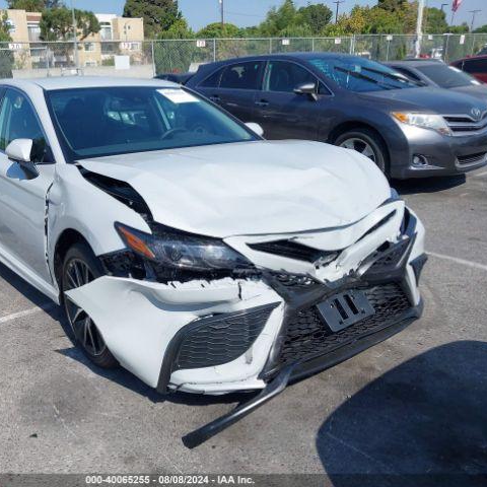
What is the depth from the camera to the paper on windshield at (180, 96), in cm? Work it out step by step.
Edge pixels: (157, 90), (198, 101)
Actual size parallel to the image plane ≈ 33.9 cm
Size in the image = sqrt((198 - 157)^2 + (101 - 90)^2) = 42 px
Focal length ≈ 570 px
Distance from the camera = focal length * actual size / size in the image = 570 * 33.9 / 42 = 460.1 cm
